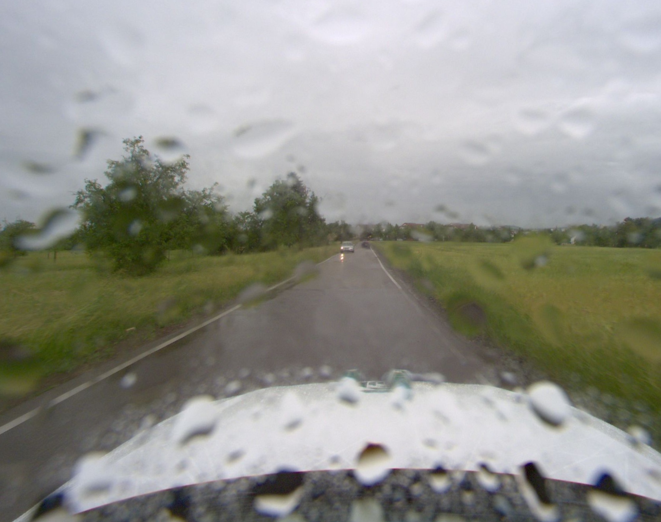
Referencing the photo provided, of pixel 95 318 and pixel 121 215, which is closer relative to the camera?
pixel 95 318

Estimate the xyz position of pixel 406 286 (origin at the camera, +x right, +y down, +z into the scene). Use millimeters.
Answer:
(2658, 854, 13098)

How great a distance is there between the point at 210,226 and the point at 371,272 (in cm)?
747

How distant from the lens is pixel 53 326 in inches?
229

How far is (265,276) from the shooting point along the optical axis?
50.9 ft

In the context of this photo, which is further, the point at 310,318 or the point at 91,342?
the point at 310,318

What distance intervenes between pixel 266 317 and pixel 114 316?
266 cm

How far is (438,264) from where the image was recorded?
14.3 m

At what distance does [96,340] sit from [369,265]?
18062 mm

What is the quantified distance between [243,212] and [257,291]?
4377 cm

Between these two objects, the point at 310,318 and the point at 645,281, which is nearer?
the point at 310,318

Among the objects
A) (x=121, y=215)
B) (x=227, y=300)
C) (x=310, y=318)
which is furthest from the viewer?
(x=121, y=215)

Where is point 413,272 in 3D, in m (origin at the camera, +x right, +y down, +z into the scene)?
(3.60, 0.45, 16.12)

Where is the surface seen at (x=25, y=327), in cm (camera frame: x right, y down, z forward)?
(-377, 79, 529)

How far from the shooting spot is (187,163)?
51.9ft

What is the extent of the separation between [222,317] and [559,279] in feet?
30.1

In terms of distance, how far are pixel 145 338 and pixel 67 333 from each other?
4.18ft

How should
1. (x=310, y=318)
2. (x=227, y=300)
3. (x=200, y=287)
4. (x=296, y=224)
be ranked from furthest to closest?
(x=296, y=224) → (x=227, y=300) → (x=200, y=287) → (x=310, y=318)

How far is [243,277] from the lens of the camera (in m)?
12.8

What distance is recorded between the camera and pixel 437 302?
9.38 m

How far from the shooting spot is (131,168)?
15170mm

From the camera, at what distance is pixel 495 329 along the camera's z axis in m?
5.98

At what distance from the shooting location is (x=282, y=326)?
7459mm
